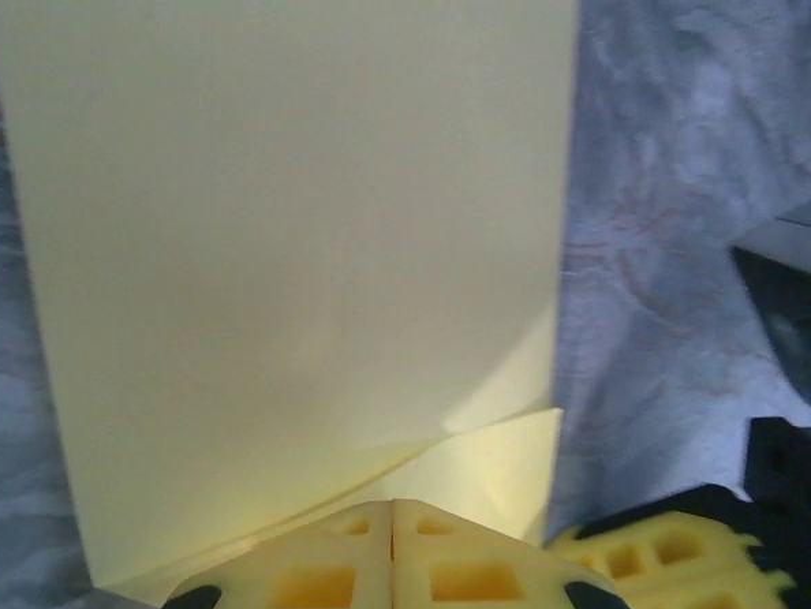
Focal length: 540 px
### Does the extended centerline of the gripper come within 24 millimetres of the paper at (290, 205)?
No.

### Along the approach direction, how far must the gripper still advance to reach the paper at (290, 205) in millimetres?
About 14 millimetres.

